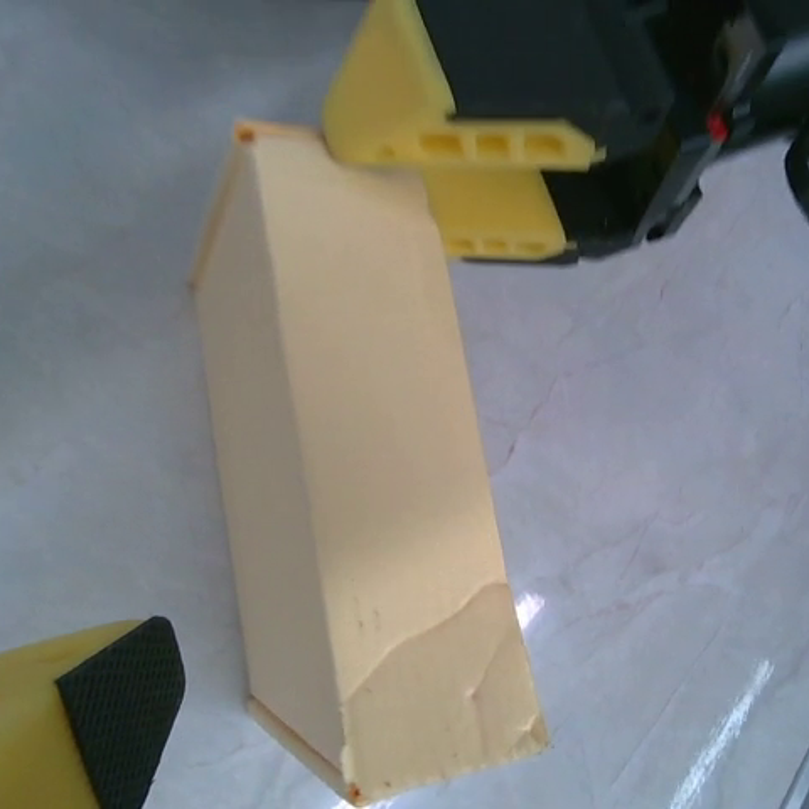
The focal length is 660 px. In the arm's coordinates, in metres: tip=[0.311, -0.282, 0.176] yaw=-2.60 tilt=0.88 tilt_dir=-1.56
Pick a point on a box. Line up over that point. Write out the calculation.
Box: pixel (386, 653)
Where the gripper would land: (363, 637)
Offset right in the picture ≈ 0.005 m
Offset up in the picture ≈ -0.004 m
Picture right, in the arm's axes = (cos(yaw), sin(yaw)) = (cos(-2.60), sin(-2.60)) = (-0.857, -0.516)
Picture up, in the arm's axes = (-sin(yaw), cos(yaw)) = (0.516, -0.857)
Move = offset right · picture right + offset up · picture up = 0.005 · (-0.857, -0.516) + (-0.004) · (0.516, -0.857) = (-0.006, 0.001) m
New position = tip + move = (0.311, -0.282) + (-0.006, 0.001) = (0.305, -0.281) m
Distance to move = √((-0.006)² + 0.001²) = 0.006 m
Already lined up (within 0.02 m)? 0.006 < 0.02, so yes
